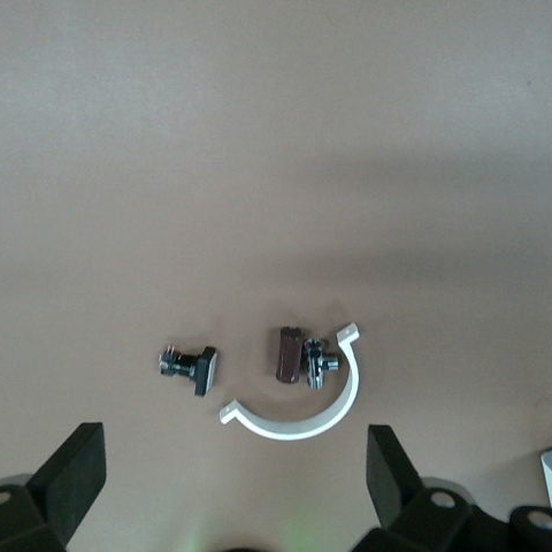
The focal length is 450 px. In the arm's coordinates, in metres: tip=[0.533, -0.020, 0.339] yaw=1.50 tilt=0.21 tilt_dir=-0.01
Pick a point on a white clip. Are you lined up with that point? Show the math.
White clip: at (315, 427)
Where the gripper would land: (250, 247)
Error right in the image ≈ 0.076 m
Error up in the image ≈ -0.228 m
Image right, in the arm's axes = (cos(yaw), sin(yaw)) = (cos(1.50), sin(1.50)) = (0.071, 0.997)
Image up, in the arm's axes = (-sin(yaw), cos(yaw)) = (-0.997, 0.071)
Move = error right × image right + error up × image up = 0.076 × (0.071, 0.997) + (-0.228) × (-0.997, 0.071) = (0.233, 0.060) m
New position = tip + move = (0.533, -0.020) + (0.233, 0.060) = (0.766, 0.040) m
Length of the move = √(0.233² + 0.060²) = 0.241 m
Lined up (within 0.02 m)? 0.241 ≥ 0.02, so no
